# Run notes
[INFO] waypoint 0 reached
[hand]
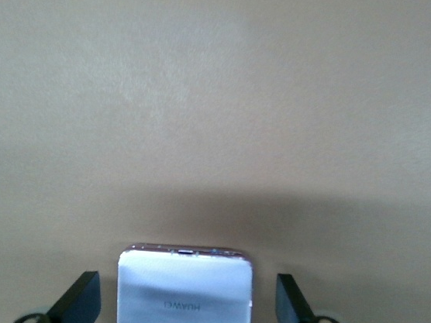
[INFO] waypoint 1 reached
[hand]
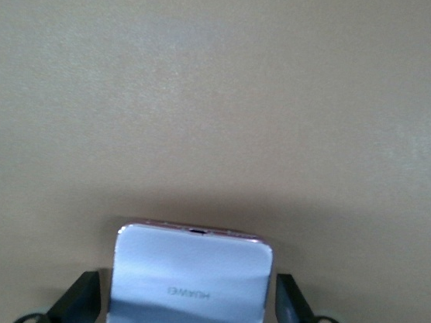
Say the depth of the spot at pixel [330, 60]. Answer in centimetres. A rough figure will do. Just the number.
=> 16
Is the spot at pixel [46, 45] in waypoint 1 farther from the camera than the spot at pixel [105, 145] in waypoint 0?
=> Nope.
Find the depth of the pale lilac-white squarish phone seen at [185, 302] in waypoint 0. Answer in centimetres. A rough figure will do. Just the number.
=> 16
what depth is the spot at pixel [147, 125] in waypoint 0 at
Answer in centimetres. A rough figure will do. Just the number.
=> 18
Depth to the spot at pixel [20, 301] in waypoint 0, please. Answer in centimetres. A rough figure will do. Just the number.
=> 18
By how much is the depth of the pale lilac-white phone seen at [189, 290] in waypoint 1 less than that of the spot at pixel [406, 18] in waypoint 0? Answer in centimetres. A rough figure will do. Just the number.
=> 4
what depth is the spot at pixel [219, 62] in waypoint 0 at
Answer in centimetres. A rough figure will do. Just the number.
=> 18
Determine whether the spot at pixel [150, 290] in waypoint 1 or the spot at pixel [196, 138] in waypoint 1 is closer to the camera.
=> spot at pixel [150, 290] in waypoint 1
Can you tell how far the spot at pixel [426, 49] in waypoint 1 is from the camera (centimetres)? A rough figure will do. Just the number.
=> 17
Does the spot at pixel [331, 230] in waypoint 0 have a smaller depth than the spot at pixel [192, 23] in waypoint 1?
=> Nope.
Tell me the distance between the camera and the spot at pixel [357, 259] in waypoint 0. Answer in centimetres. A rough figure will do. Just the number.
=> 18
